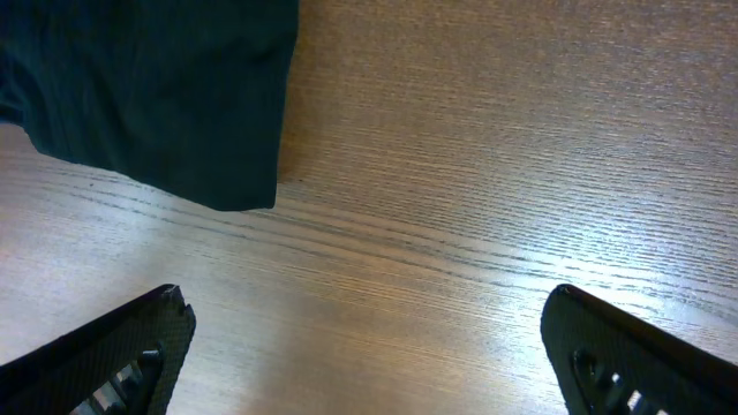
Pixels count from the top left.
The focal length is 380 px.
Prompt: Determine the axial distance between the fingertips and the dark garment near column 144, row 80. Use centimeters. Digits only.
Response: 12.9

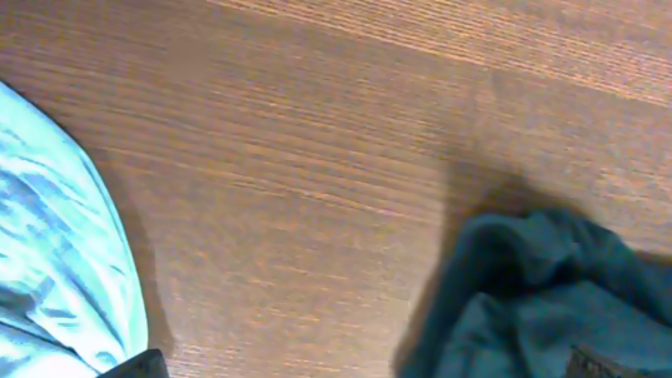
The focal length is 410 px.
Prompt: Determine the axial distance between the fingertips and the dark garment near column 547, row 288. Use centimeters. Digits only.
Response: 14.6

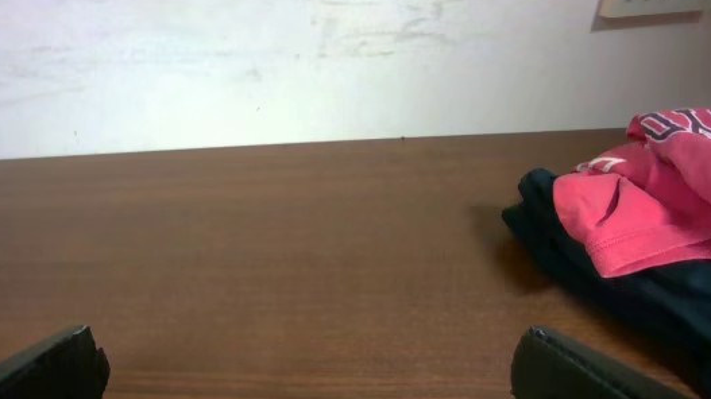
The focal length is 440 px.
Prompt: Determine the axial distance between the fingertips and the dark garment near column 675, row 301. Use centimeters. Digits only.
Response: 15.0

